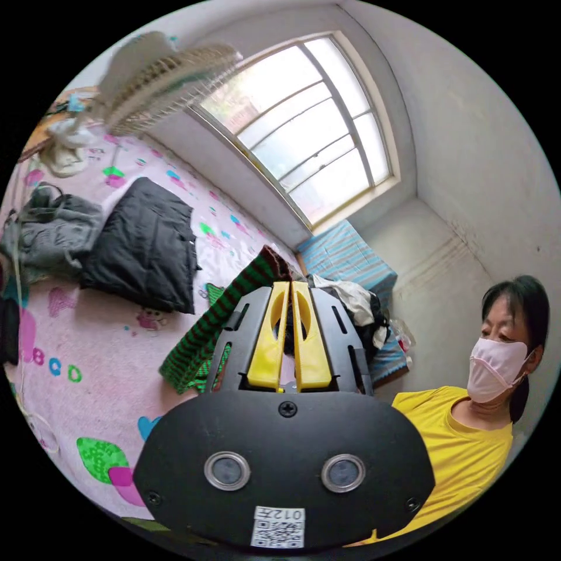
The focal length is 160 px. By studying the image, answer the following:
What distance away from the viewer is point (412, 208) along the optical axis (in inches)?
83.93

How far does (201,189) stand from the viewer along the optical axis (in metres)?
1.205

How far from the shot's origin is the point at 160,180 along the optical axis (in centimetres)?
76.6

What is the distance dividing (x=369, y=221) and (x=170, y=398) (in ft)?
10.277

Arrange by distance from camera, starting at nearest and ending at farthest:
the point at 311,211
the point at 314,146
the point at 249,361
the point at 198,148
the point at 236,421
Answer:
the point at 236,421, the point at 249,361, the point at 198,148, the point at 314,146, the point at 311,211

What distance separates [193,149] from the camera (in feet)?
3.672

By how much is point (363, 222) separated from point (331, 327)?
2.949 metres

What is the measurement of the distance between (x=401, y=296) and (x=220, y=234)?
246.5 cm

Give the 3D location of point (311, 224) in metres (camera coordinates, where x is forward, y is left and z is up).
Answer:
(2.531, -0.450, 0.980)

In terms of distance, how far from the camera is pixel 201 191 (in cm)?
118.6

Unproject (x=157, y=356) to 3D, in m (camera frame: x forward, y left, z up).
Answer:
(0.352, 0.351, -0.199)

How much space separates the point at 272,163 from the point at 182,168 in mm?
1045

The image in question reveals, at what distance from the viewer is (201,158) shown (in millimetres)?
1221

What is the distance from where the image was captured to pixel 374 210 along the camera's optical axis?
230.0 centimetres

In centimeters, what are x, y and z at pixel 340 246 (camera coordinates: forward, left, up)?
(220.0, -80.4, 54.2)

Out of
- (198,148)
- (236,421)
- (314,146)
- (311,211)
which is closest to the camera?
(236,421)

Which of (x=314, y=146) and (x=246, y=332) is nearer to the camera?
(x=246, y=332)

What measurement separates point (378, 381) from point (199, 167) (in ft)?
9.694

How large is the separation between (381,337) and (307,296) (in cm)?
159.1

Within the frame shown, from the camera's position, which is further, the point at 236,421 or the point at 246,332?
the point at 246,332

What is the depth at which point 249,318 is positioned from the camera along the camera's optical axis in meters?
0.089

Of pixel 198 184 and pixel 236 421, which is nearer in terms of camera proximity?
pixel 236 421

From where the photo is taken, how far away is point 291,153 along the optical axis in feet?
5.300
